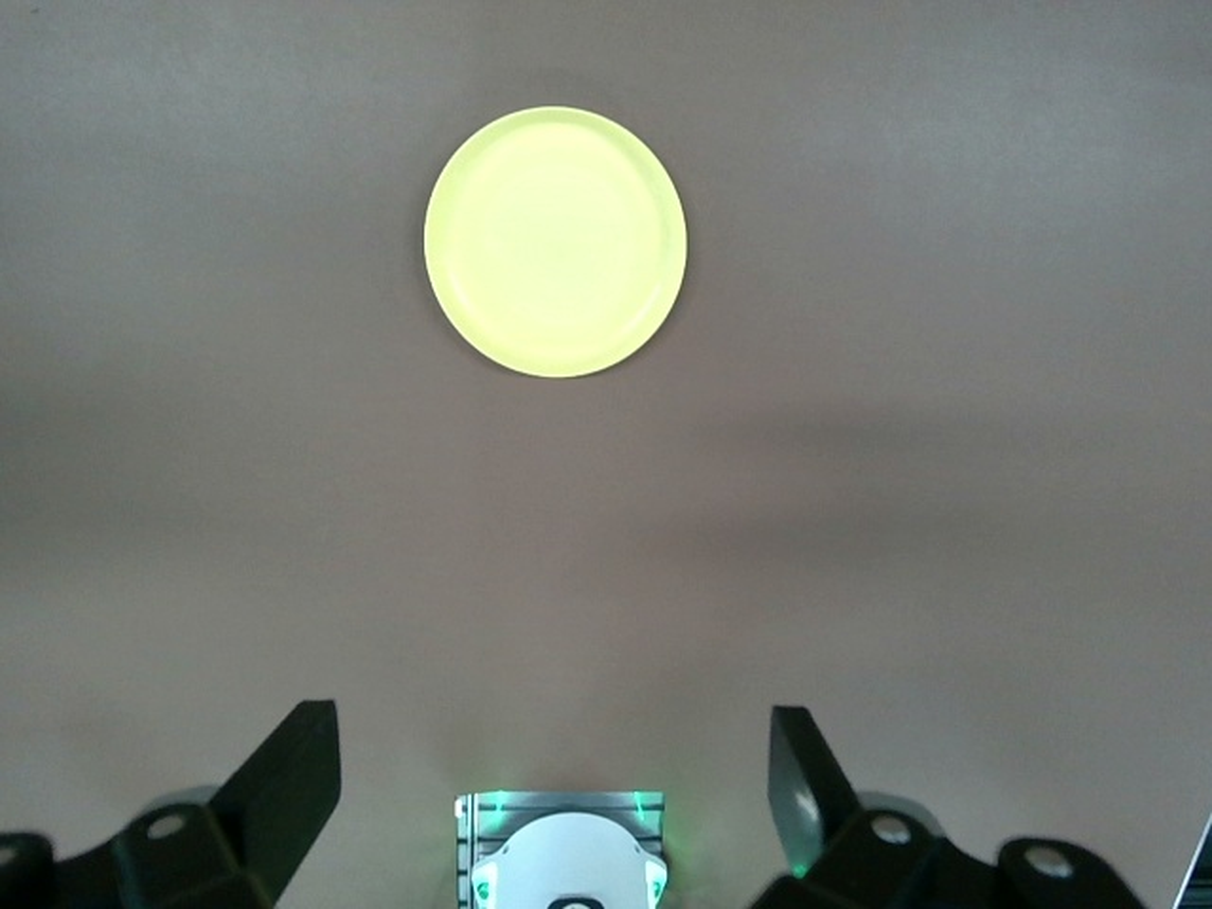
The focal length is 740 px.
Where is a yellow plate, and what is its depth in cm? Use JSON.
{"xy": [553, 218], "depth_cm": 52.2}
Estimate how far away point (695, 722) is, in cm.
66.2
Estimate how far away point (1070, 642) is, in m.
0.66
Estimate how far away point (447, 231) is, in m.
0.52
